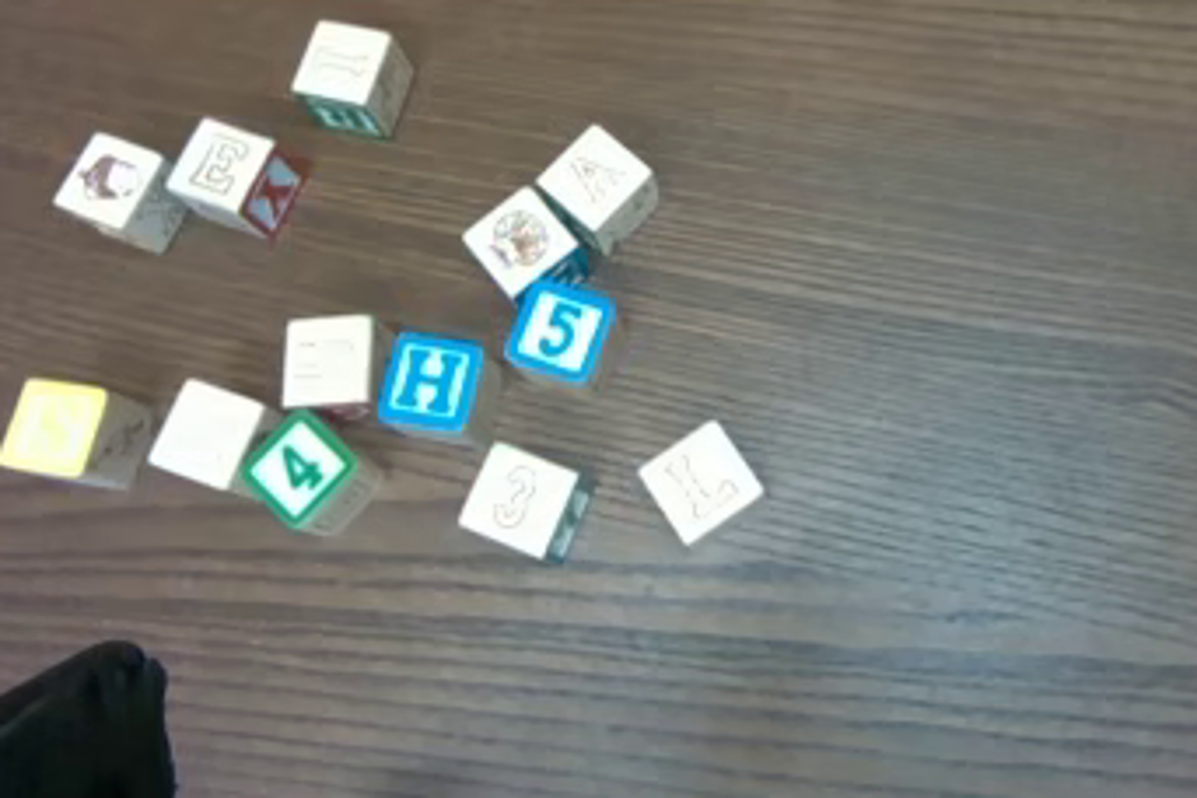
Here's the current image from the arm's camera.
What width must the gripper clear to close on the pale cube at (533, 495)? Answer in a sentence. It measures about 3.5 cm.
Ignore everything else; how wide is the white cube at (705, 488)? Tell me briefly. 2.9 cm wide.
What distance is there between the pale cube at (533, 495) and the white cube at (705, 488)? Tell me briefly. Roughly 5.5 cm.
